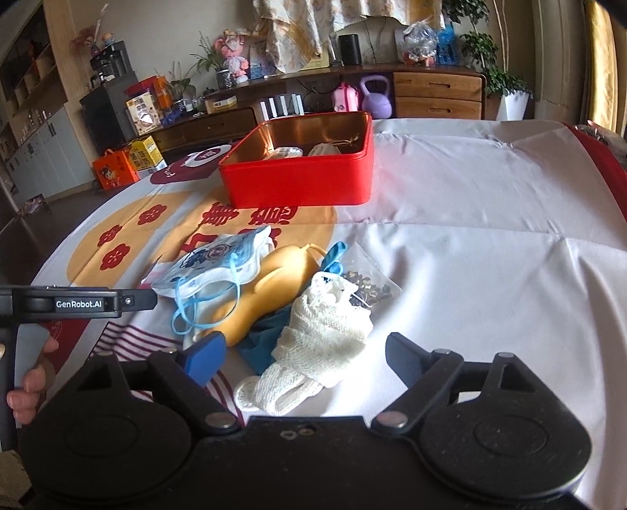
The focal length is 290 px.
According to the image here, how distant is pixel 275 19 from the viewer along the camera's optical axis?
3.941 ft

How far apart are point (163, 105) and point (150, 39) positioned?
60.9 cm

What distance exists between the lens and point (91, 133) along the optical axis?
1.826m

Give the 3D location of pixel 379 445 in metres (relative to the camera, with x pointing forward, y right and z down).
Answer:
(0.049, 0.014, 0.035)

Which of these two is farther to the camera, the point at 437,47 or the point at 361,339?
the point at 437,47

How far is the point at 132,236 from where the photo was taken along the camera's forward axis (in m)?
0.368

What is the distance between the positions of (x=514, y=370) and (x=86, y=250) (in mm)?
531

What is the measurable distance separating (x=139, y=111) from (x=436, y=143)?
7.104 feet

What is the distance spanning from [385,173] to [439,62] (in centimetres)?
157.3

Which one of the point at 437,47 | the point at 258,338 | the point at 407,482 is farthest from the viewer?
the point at 437,47

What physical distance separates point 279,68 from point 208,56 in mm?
540

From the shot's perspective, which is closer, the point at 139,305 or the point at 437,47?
the point at 139,305

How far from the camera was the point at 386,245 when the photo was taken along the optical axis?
25.2 cm

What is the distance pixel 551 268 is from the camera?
19.4cm

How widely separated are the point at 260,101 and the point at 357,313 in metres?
1.777

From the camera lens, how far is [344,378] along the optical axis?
0.172 meters

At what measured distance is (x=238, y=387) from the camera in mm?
156

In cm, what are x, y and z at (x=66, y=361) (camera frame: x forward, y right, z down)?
(22.0, -25.7, 10.0)

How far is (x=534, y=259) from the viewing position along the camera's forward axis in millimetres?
206

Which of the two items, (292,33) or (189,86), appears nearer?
(292,33)

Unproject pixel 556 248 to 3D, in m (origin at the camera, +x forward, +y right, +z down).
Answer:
(0.203, 0.239, -0.018)

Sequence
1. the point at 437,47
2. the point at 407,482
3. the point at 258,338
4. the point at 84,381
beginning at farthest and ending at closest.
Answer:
the point at 437,47
the point at 258,338
the point at 84,381
the point at 407,482

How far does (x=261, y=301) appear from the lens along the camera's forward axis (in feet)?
0.670
